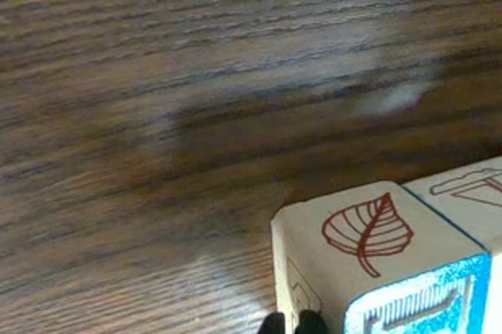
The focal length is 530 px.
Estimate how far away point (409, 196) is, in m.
0.11
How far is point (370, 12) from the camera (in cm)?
10.1
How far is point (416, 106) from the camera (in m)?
0.11
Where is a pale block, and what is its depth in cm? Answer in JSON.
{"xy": [378, 266], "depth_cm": 9.0}
